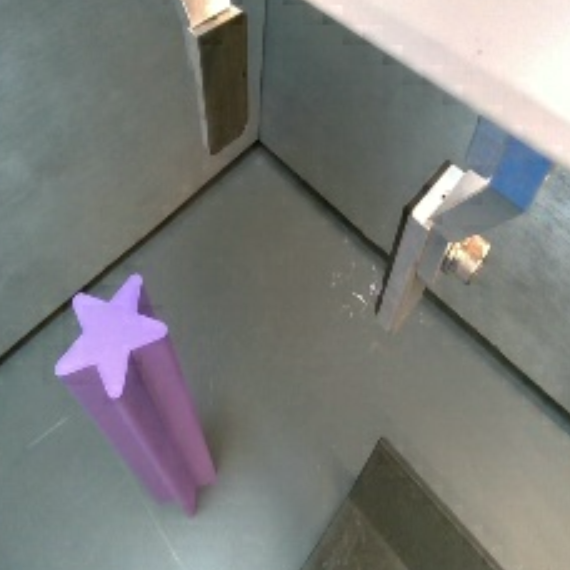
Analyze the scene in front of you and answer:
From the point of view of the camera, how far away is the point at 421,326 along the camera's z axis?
33.4 cm

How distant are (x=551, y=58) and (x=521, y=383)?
29.9 cm

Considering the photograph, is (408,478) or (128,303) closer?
(128,303)

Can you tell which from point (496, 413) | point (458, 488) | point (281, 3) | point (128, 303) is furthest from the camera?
point (281, 3)

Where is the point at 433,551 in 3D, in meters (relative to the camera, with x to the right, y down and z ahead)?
(0.090, 0.121, 0.236)

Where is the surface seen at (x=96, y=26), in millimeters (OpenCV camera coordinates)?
(-165, -170, 336)

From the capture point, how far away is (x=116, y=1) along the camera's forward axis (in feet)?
1.131

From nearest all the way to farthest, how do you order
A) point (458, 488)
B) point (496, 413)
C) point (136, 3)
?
point (458, 488)
point (496, 413)
point (136, 3)

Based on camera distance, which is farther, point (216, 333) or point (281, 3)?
point (281, 3)

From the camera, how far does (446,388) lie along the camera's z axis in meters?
0.308

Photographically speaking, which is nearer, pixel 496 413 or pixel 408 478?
pixel 408 478

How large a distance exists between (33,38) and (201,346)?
0.763 feet

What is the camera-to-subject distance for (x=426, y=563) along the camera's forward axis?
0.239m

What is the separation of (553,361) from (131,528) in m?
0.317

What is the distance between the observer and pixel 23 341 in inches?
12.72

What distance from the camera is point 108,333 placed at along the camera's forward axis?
155 millimetres

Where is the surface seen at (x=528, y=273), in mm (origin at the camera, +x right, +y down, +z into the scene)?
(186, -6, 301)

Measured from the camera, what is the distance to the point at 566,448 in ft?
0.944

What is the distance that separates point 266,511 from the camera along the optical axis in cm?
26.7

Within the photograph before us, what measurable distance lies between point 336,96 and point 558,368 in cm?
25.3

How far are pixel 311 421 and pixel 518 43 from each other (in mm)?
255

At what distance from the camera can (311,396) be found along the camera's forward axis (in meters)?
0.304

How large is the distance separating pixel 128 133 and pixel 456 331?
31.8 centimetres
